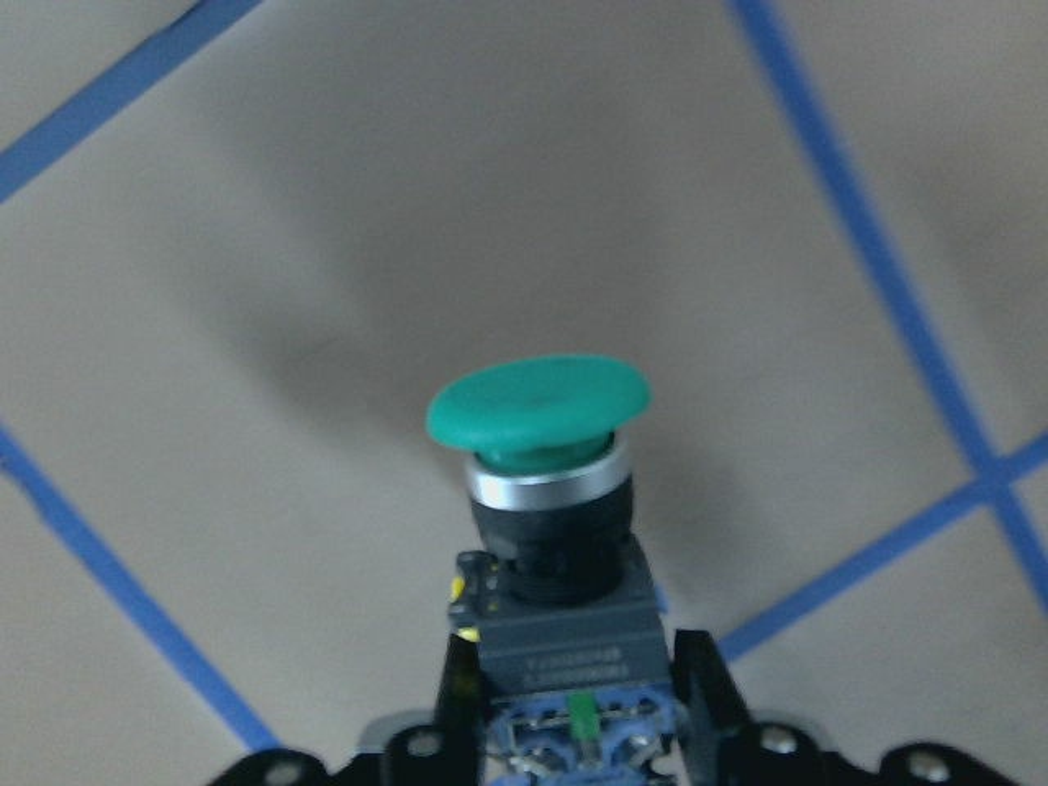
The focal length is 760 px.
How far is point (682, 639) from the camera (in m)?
0.151
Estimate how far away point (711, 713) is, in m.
0.124
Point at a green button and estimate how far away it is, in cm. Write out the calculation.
Location: (533, 416)
Edges: (430, 431), (647, 400)
Apparent span = √((647 - 430)² + (431 - 400)²) = 219 px
True span ≈ 4.4 cm
Distance = focal length · true span / apparent span = 760 · 4.4 / 219 = 15.3 cm
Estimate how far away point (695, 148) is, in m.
0.212
